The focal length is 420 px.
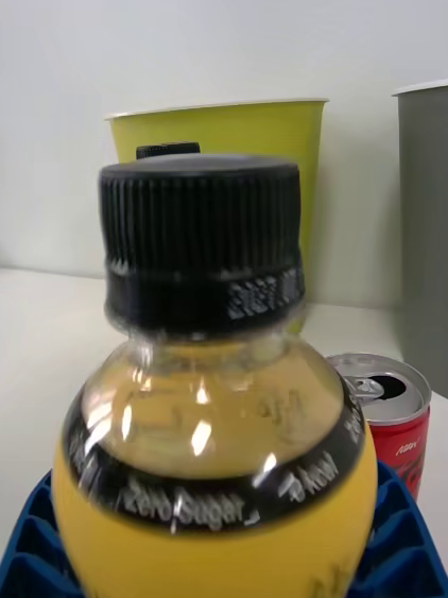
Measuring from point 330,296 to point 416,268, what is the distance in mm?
197

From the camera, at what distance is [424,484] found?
0.26 metres

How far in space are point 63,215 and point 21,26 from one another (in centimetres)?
25.3

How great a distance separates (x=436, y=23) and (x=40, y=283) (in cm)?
60.4

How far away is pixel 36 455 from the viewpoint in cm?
30.3

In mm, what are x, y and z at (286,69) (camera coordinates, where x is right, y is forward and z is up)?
(66, 440, 244)

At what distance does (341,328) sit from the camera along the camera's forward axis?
1.507ft

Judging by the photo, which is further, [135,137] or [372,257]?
[372,257]

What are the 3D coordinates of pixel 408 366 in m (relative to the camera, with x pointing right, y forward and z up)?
(0.084, 0.190, -0.031)

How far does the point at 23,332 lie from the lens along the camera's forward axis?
49.3cm

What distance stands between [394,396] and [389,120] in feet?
1.13

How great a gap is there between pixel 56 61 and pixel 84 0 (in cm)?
8.4

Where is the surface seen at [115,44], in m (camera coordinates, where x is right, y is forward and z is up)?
(-0.133, 0.502, 0.311)

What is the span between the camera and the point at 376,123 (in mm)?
426

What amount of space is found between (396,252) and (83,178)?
0.44 meters

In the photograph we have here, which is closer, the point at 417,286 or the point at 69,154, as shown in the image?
the point at 417,286

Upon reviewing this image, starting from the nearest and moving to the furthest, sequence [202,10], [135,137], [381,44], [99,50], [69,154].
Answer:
[135,137] < [381,44] < [202,10] < [99,50] < [69,154]

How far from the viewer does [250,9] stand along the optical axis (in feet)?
1.41

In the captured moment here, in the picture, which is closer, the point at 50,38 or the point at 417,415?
the point at 417,415

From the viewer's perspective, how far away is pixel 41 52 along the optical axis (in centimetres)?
54.6

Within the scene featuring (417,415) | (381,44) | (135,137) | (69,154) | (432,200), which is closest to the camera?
(417,415)

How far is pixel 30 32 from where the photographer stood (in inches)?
21.34

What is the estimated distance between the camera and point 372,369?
0.20 metres
